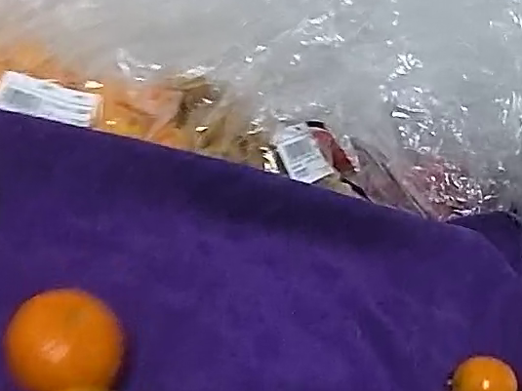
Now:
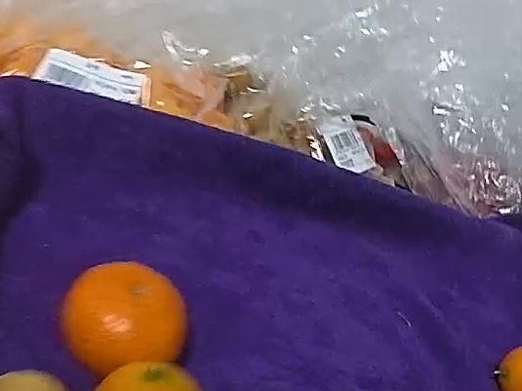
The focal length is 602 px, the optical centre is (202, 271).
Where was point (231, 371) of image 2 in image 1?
[173, 387]
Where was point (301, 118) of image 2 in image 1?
[252, 130]
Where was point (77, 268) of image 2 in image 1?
[21, 296]
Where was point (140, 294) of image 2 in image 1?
[78, 322]
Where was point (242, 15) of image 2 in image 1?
[196, 27]
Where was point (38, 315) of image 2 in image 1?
out of view
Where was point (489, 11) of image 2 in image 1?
[444, 14]
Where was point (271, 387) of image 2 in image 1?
out of view
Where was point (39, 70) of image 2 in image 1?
out of view
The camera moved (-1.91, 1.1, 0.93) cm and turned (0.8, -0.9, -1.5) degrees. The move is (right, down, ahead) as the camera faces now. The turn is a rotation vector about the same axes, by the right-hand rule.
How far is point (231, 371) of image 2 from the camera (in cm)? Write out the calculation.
Same point in image 1: (173, 387)
Lens distortion: small
Without the rotation = (173, 387) rotated by (-0.8, 0.9, 1.5) degrees = (179, 395)
Parallax in x = 179 − 231 = -52 px
Pixels from centre = 179 − 202 = -23 px
Depth = (focal length × move right − pixels from centre × move ahead) ÷ parallax = (602 × (-1.91) − (-23) × 0.93) ÷ (-52) = (-1149.82 − (-21.39)) ÷ (-52) = -1128.43 ÷ (-52) = 21.7 cm
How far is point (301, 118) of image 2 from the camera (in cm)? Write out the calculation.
Same point in image 1: (252, 130)
Lens distortion: too large to triangulate
Estimated depth ≈ 33.9 cm
